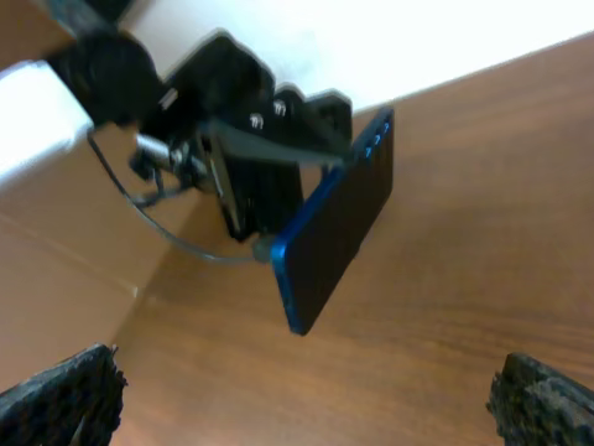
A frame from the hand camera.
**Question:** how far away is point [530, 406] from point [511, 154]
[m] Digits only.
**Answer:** 0.432

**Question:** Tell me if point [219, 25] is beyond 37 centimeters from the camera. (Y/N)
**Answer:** Y.

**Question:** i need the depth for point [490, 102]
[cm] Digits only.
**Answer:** 52.1

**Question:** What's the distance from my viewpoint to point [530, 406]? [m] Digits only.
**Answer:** 0.080

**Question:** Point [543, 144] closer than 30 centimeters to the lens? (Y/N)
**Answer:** N.

